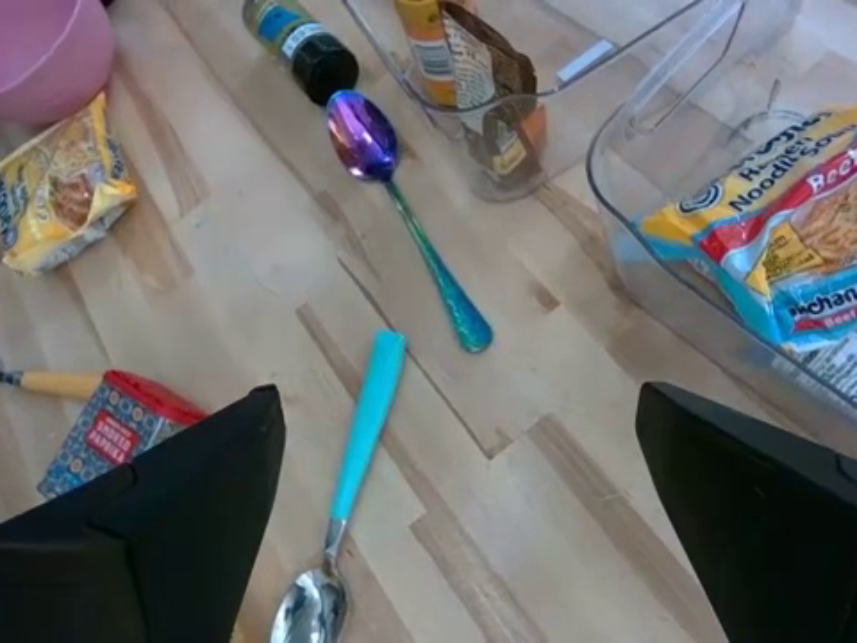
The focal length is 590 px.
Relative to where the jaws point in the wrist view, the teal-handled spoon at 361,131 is 4 centimeters up.
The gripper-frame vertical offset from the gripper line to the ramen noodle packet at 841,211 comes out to 1 centimeter up.
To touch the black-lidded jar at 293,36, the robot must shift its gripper 10 centimeters left, 10 centimeters up and 35 centimeters forward.
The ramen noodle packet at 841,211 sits 25 centimeters from the camera.
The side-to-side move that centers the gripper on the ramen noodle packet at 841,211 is 17 centimeters right.
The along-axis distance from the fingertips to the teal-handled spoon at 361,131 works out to 31 centimeters.
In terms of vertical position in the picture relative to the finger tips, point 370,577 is further down.
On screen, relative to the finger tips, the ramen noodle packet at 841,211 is higher.
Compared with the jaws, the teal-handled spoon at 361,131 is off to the left.
